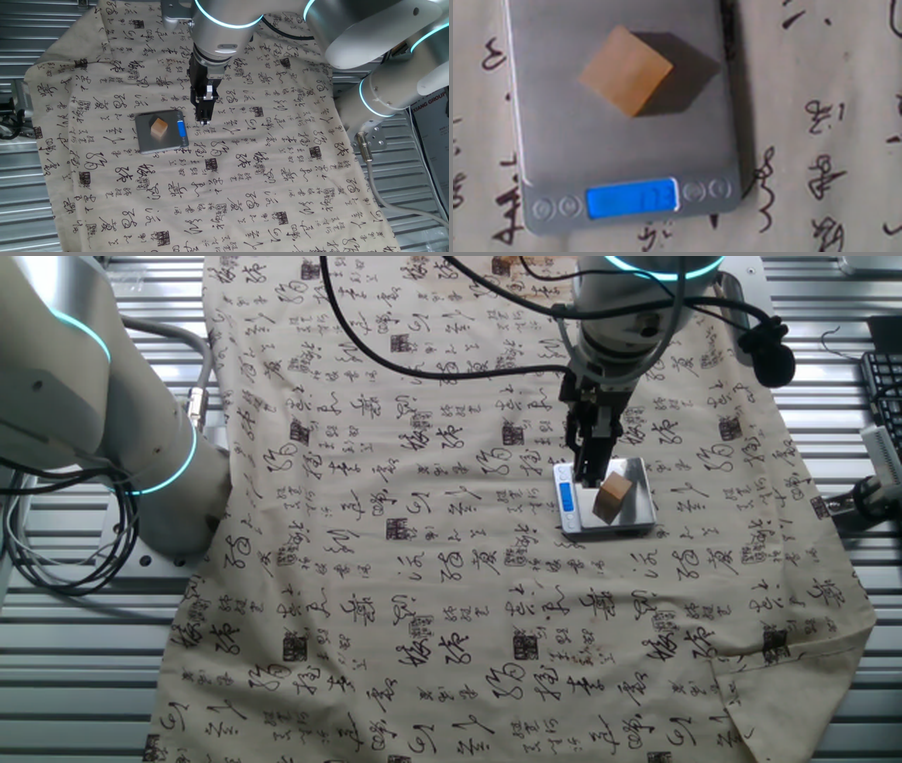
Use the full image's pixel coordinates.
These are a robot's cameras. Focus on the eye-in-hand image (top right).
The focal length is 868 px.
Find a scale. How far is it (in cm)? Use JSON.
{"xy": [548, 43], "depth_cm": 41.4}
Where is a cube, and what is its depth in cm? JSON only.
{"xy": [629, 72], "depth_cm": 38.2}
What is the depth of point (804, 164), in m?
0.424
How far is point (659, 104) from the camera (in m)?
0.414
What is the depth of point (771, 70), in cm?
42.8
